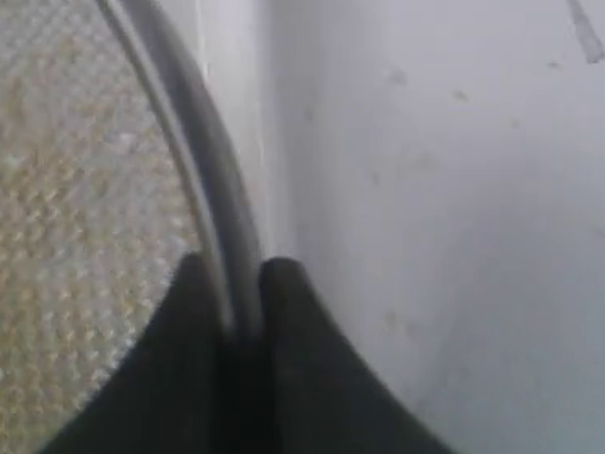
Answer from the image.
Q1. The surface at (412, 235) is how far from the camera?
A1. 19.0cm

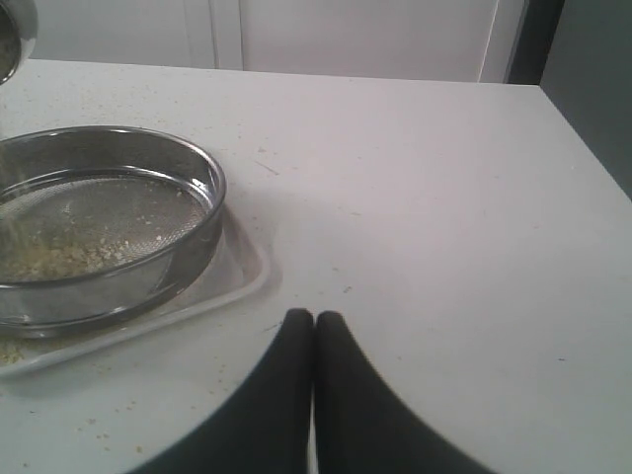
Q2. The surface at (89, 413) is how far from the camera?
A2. 28.3cm

